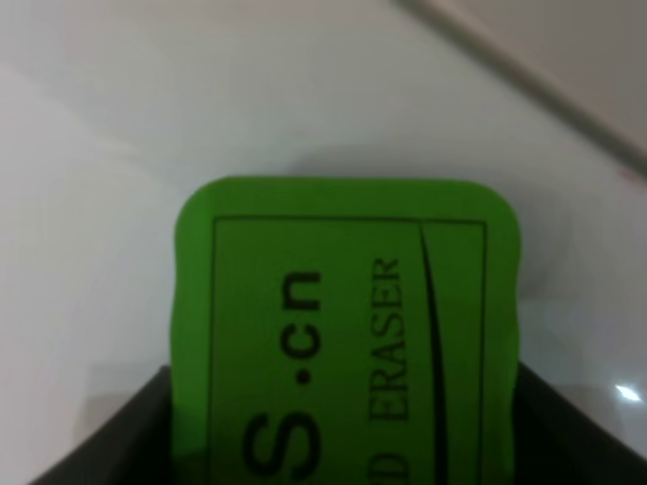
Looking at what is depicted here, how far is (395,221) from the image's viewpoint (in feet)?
0.281

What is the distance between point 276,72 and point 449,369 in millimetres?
58

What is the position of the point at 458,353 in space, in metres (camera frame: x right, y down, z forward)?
(0.019, 0.015, 0.086)

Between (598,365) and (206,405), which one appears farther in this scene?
(598,365)

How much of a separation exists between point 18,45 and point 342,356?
0.077m

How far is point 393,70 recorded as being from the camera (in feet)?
0.347

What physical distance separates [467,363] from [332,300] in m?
0.021

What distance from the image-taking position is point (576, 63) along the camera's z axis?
10.5 centimetres

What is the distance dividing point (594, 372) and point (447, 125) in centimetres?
5.5

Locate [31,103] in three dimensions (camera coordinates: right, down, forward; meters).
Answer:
(-0.051, -0.025, 0.108)

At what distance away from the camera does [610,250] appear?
112 mm

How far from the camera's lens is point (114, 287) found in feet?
0.377

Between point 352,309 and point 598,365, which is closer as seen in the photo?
point 352,309

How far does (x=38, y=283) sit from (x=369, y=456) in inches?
2.76

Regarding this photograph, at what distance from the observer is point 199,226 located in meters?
0.085

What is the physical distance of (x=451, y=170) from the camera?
0.110 m

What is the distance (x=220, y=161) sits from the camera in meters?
0.109

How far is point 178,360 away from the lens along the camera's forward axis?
0.086 meters

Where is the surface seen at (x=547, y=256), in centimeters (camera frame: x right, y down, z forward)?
(4.2, 0.2, 11.3)
